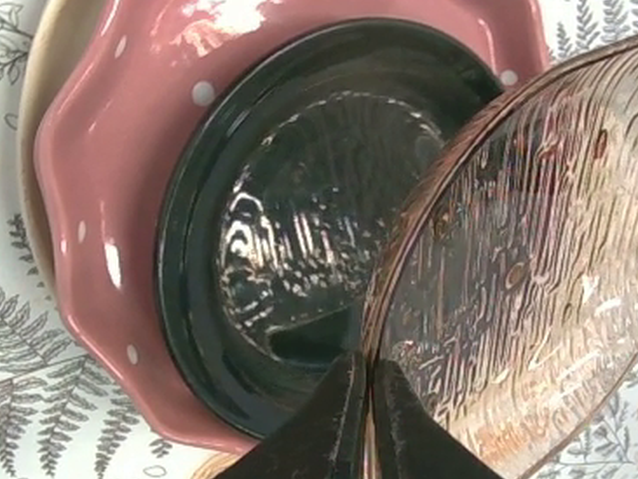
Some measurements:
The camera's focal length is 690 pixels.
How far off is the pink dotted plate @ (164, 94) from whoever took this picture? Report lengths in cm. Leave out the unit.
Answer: 20
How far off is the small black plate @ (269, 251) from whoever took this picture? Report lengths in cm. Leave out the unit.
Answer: 22
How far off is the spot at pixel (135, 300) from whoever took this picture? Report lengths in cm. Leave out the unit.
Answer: 21
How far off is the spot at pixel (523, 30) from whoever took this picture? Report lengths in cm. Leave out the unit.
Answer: 25
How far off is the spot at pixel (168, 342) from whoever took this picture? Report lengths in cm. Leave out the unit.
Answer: 20
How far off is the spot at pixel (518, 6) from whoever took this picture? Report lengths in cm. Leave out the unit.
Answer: 25
